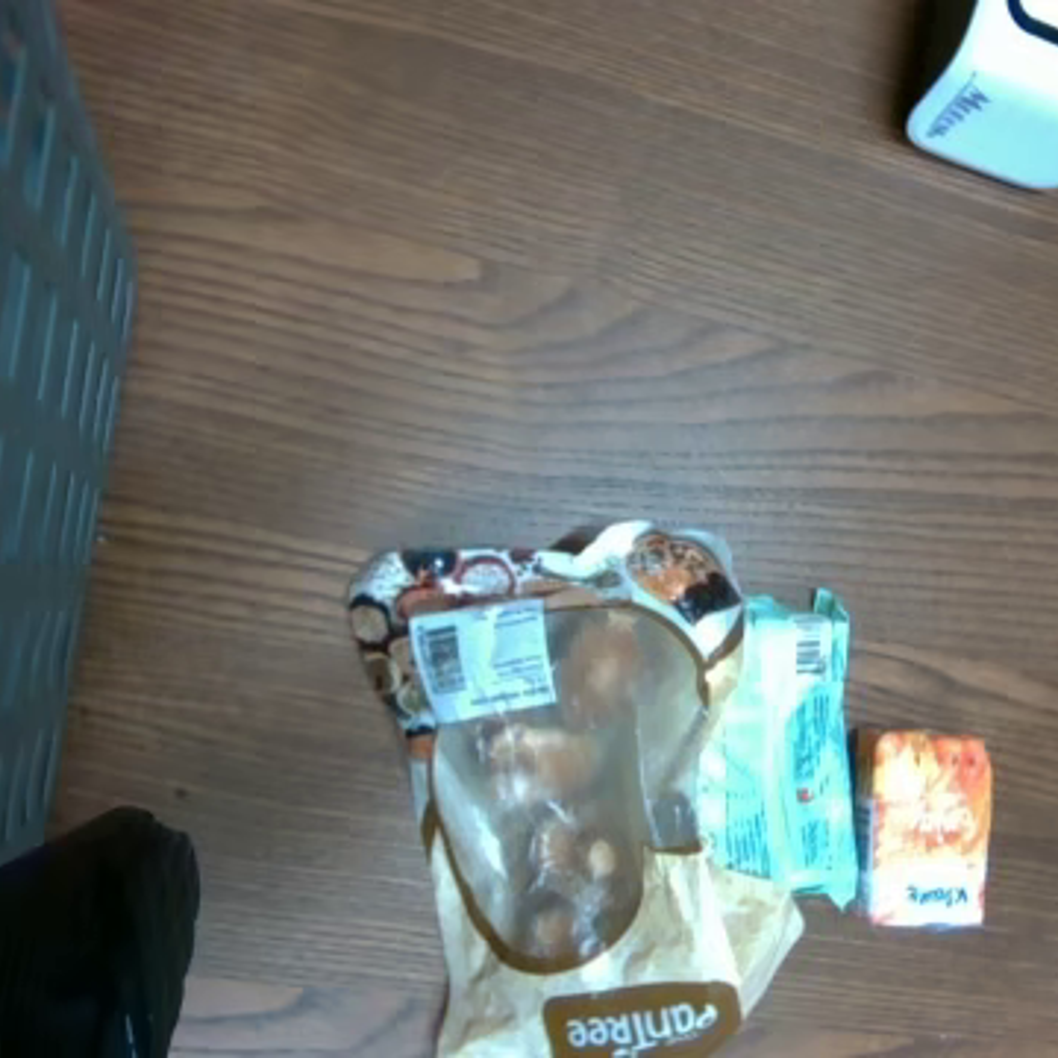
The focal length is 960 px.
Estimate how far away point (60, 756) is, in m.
0.328
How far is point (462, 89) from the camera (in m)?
0.386
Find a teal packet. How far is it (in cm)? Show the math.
Pixel: (771, 774)
Edge pixels: (768, 597), (778, 879)
Apparent size = √((778 − 768)² + (879 − 597)²) = 282 px
Actual size ≈ 10.9 cm
Depth = focal length × actual size ÷ apparent size = 960 × 10.9 ÷ 282 = 37.1 cm
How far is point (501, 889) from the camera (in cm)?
36.1
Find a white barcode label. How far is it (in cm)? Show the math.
Pixel: (477, 648)
Edge pixels: (418, 672), (549, 652)
Apparent size = √((549 − 418)² + (672 − 652)²) = 133 px
Actual size ≈ 4.8 cm
Depth = focal length × actual size ÷ apparent size = 960 × 4.8 ÷ 133 = 34.6 cm
